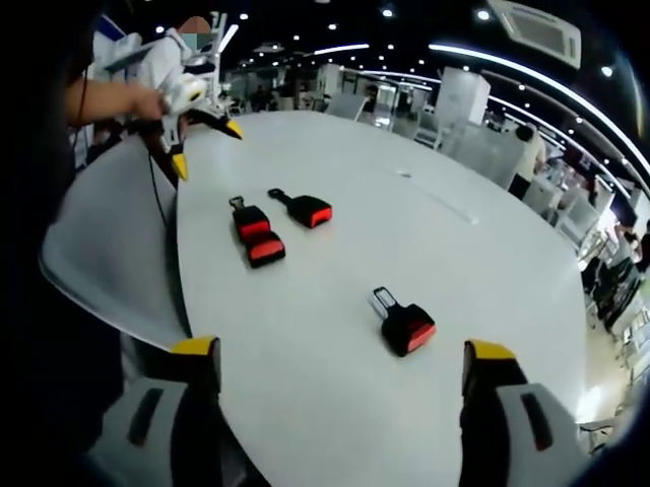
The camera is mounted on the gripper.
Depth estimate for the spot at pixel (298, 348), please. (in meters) Approx. 0.20 m
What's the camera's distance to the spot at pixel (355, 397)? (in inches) Approx. 7 in
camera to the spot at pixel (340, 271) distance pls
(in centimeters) Approx. 29 cm
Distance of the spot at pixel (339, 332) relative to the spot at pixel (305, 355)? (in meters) Approx. 0.05 m
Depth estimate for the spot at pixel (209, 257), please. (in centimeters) Approx. 28 cm
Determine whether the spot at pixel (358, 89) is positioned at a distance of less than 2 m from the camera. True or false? False
